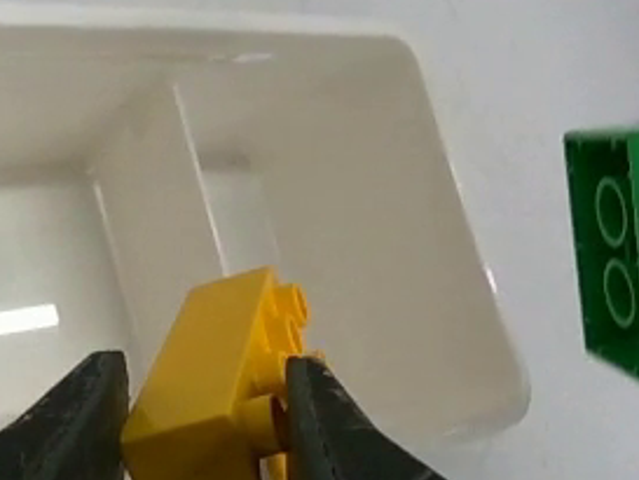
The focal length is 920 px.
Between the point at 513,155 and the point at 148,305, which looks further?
the point at 513,155

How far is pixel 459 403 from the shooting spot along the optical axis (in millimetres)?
314

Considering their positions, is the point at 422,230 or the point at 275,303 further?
the point at 422,230

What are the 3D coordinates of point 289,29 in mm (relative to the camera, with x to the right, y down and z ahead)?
(-10, -66, 290)

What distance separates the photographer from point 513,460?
0.43 metres

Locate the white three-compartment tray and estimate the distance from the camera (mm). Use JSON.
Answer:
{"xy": [441, 317], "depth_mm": 324}

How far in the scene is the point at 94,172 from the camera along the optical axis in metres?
0.33

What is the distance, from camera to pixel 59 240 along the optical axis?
31.5cm

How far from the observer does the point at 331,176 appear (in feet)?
1.16

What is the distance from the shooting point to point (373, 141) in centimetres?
33.8

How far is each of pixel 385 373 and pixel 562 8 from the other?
0.33 metres

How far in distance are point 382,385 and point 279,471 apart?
0.694 feet

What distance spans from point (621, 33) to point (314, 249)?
0.35 meters

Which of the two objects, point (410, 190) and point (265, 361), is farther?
point (410, 190)

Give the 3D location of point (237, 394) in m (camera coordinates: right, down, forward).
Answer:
(-0.013, 0.024, 0.138)

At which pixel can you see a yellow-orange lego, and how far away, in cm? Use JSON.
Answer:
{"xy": [221, 448], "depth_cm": 13.3}

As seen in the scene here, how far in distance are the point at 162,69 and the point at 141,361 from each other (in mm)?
104

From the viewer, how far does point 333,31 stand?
0.30 meters

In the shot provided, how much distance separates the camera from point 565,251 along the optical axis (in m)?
0.51
